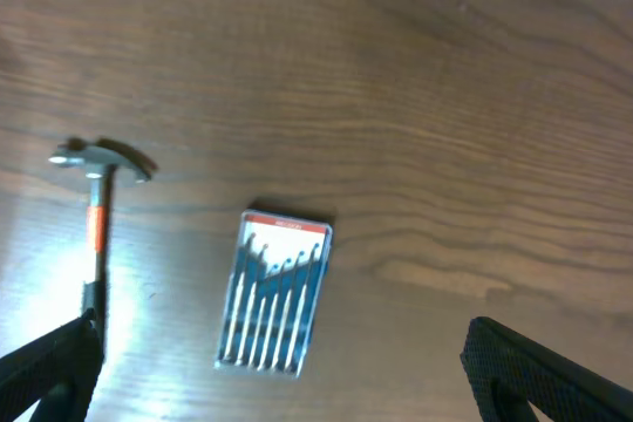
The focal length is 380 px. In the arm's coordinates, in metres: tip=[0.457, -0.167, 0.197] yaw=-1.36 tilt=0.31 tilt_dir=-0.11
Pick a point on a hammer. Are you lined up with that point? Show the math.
Hammer: pixel (99, 156)
Spot straight below the gripper: (254, 218)
Error right in the image ~ -0.112 m
Error up in the image ~ 0.047 m
Image right, in the arm's axes = (cos(yaw), sin(yaw)) = (cos(-1.36), sin(-1.36)) = (0.209, -0.978)
Image up, in the arm's axes = (-sin(yaw), cos(yaw)) = (0.978, 0.209)
Move = error right * image right + error up * image up = -0.112 * (0.209, -0.978) + 0.047 * (0.978, 0.209) = (0.023, 0.119) m
New position = tip + move = (0.457, -0.167) + (0.023, 0.119) = (0.480, -0.048) m
Distance to move = sqrt(0.023**2 + 0.119**2) = 0.121 m
Lined up (within 0.02 m)? 0.121 >= 0.02, so no
